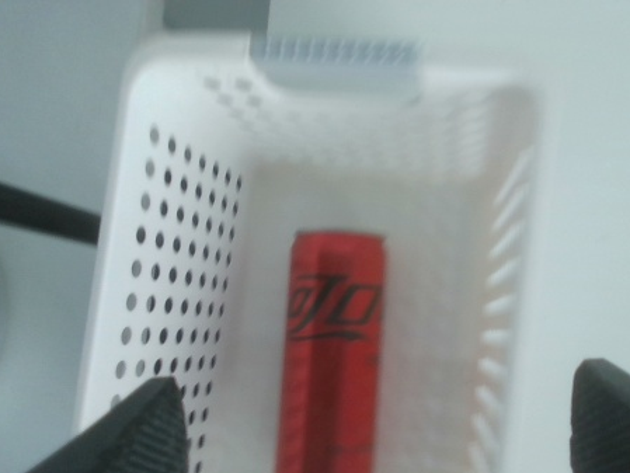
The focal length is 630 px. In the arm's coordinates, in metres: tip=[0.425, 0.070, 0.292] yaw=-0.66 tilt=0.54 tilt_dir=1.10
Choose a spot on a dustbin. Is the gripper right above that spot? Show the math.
Dustbin: pixel (170, 253)
Where the gripper would land: (426, 378)
Offset right in the picture ≈ -0.115 m
Offset up in the picture ≈ 0.063 m
Picture right, in the arm's axes = (cos(yaw), sin(yaw)) = (cos(-0.66), sin(-0.66)) = (0.790, -0.613)
Picture up, in the arm's axes = (-sin(yaw), cos(yaw)) = (0.613, 0.790)
Move = offset right · picture right + offset up · picture up = -0.115 · (0.790, -0.613) + 0.063 · (0.613, 0.790) = (-0.052, 0.120) m
Target = tip + move = (0.425, 0.070) + (-0.052, 0.120) = (0.373, 0.190) m
Length of the move = √((-0.052)² + 0.120²) = 0.131 m
Lined up (within 0.02 m)? 0.131 ≥ 0.02, so no
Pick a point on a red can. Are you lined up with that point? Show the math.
Red can: pixel (333, 367)
Where the gripper would land: (426, 378)
Offset right in the picture ≈ -0.045 m
Offset up in the picture ≈ 0.008 m
Picture right, in the arm's axes = (cos(yaw), sin(yaw)) = (cos(-0.66), sin(-0.66)) = (0.790, -0.613)
Picture up, in the arm's axes = (-sin(yaw), cos(yaw)) = (0.613, 0.790)
Move = offset right · picture right + offset up · picture up = -0.045 · (0.790, -0.613) + 0.008 · (0.613, 0.790) = (-0.031, 0.034) m
Target = tip + move = (0.425, 0.070) + (-0.031, 0.034) = (0.394, 0.104) m
Length of the move = √((-0.031)² + 0.034²) = 0.046 m
Lined up (within 0.02 m)? 0.046 ≥ 0.02, so no
